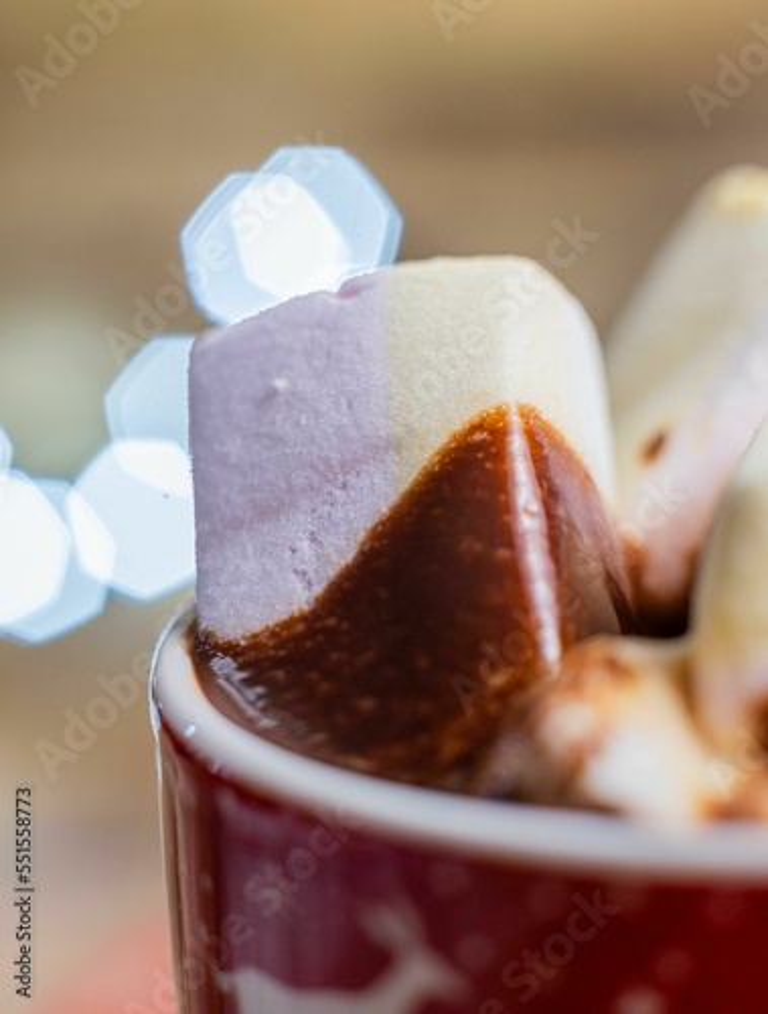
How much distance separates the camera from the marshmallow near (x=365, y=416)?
0.109 m
